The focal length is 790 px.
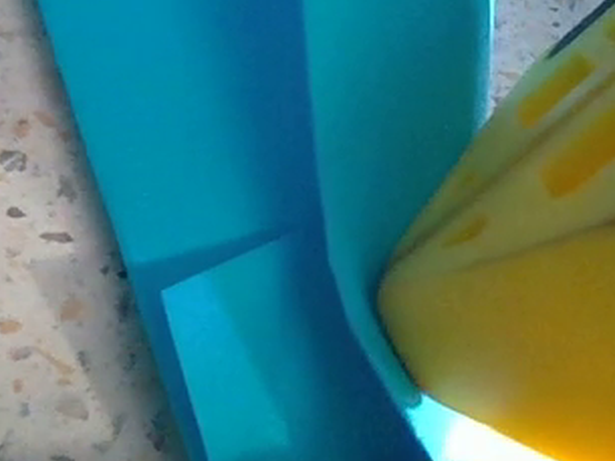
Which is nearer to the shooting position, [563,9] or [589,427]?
[589,427]

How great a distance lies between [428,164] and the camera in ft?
0.297

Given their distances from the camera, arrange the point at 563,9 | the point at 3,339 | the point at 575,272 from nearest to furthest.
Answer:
1. the point at 575,272
2. the point at 3,339
3. the point at 563,9

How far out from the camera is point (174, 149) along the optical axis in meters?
0.090

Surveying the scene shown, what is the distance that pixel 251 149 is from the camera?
9.2cm

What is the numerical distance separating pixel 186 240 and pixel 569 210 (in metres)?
0.044

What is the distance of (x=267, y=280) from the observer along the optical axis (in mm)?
89

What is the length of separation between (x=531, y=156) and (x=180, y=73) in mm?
41

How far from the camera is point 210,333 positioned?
86 mm

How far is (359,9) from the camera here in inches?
3.69

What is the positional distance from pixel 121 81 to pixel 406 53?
0.032 m

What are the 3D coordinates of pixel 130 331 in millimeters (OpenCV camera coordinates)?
(-19, 11, 88)

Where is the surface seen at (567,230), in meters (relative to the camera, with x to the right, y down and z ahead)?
(0.020, 0.000, 0.059)

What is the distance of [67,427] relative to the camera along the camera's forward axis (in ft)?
0.276

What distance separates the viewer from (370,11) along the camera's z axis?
94 mm

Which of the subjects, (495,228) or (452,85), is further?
(452,85)

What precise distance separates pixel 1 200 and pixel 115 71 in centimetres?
1.8

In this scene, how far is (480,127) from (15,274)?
0.054 m

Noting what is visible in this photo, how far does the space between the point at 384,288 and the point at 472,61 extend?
0.032 meters

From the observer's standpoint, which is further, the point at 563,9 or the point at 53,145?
the point at 563,9

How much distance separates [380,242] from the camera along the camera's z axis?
87 millimetres

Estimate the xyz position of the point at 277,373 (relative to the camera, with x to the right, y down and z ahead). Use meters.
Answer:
(-0.003, 0.016, 0.088)

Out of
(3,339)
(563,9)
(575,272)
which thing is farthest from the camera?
(563,9)
